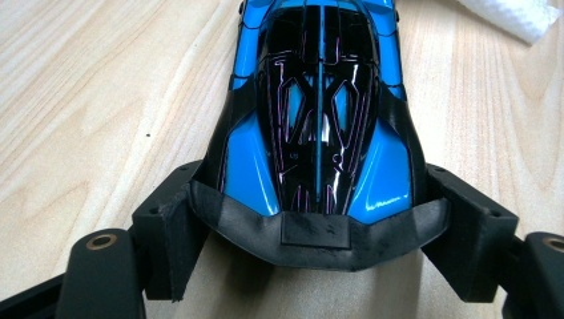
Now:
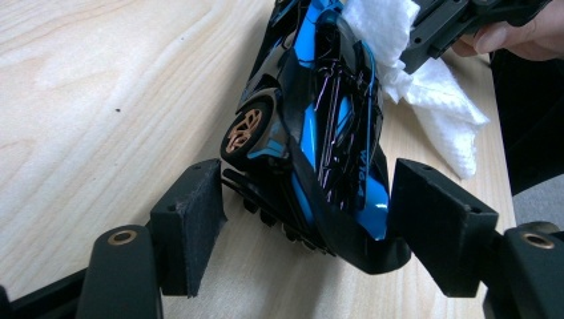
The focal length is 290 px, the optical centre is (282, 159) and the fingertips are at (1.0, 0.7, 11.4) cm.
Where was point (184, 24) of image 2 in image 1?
[195, 30]
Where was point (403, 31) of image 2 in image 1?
out of view
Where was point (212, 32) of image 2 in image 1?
[223, 27]
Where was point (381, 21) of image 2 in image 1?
out of view
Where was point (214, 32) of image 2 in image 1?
[226, 26]
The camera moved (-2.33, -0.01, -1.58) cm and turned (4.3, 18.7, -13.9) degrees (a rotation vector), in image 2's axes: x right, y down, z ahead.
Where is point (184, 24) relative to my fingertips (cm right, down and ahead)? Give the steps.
Same point in image 1: (195, 30)
Lens distortion: small
Corrected for the turn = (195, 30) rotated by (-4.3, -18.7, 13.9) degrees = (121, 8)
Shift in x = 121 − 184 = -63 px
Pixels from centre = 121 − 282 = -161 px
Depth = (focal length × move right − pixels from centre × move ahead) ÷ shift = (290 × (-2.33) − (-161) × (-1.58)) ÷ (-63) = (-675.7 − 254.38) ÷ (-63) = -930.08 ÷ (-63) = 14.8 cm
Right of the camera = (x − centre x) × depth ÷ focal length = (184 − 282) × 14.8 ÷ 290 = -5.0 cm
Down from the camera = (y − centre y) × depth ÷ focal length = (24 − 159) × 14.8 ÷ 290 = -6.9 cm
From the fingertips = (right, down, depth) − fingertips = (-5.0, -6.9, 14.8) − (1.0, 0.7, 11.4) = (-6.0, -7.6, 3.4) cm
Between the fingers? no
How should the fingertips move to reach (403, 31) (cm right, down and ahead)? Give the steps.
Same point in image 1: out of view, so can't triangulate
Depth by eye ≈ 12.0 cm
Right of the camera = (x − centre x) × depth ÷ focal length = (403 − 282) × 12.0 ÷ 290 = 5.0 cm
Down from the camera = (y − centre y) × depth ÷ focal length = (31 − 159) × 12.0 ÷ 290 = -5.3 cm
From the fingertips = (right, down, depth) − fingertips = (5.0, -5.3, 12.0) − (1.0, 0.7, 11.4) = (4.0, -6.0, 0.6) cm
Between the fingers? no
